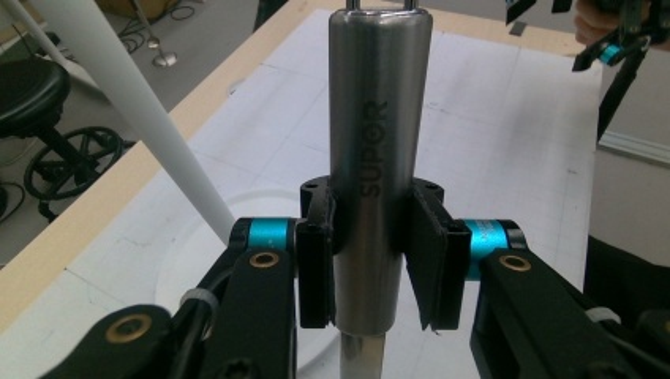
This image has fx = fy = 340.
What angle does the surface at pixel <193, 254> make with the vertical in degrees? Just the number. 89
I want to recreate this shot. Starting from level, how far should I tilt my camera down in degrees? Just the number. 54
